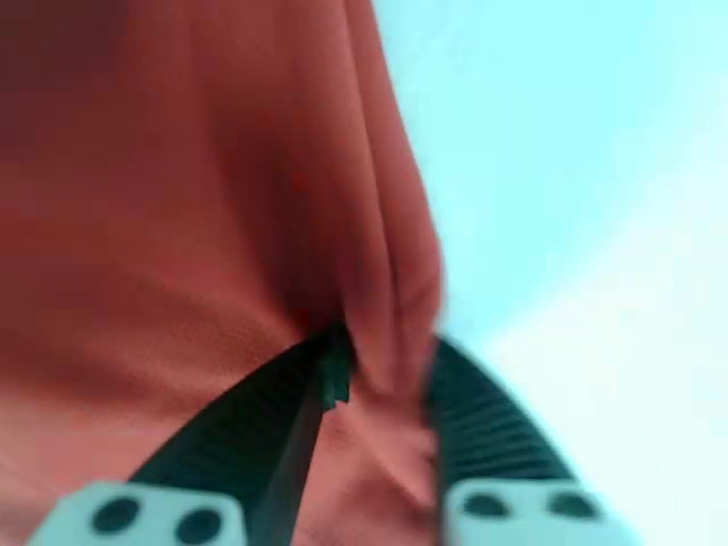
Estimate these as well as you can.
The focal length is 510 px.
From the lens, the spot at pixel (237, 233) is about 117 millimetres away.
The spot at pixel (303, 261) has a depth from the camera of 121 millimetres.
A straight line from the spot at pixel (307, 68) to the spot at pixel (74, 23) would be 42 millimetres long.
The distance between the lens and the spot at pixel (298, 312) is 128 millimetres.
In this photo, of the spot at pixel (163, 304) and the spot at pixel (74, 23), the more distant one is the spot at pixel (163, 304).
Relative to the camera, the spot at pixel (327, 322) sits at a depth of 130 millimetres.
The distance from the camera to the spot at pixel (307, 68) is 96 millimetres.
